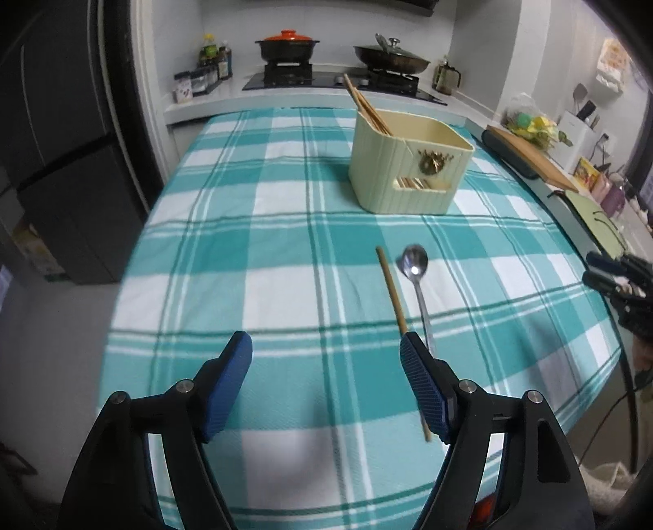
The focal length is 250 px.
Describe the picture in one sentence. A robot gripper reaches over a kitchen table with a teal and white checked cloth, where a spoon and a chopstick lie near a cream utensil holder, with pots on a stove behind.
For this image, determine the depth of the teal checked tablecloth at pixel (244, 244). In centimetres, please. 30.5 cm
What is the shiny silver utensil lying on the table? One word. Spoon
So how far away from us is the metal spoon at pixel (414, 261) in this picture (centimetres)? 28.7 cm
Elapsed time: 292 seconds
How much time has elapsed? The elapsed time is 292 seconds.
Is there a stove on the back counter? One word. Yes
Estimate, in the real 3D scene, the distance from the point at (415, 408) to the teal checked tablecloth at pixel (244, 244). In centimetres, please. 26.7 cm
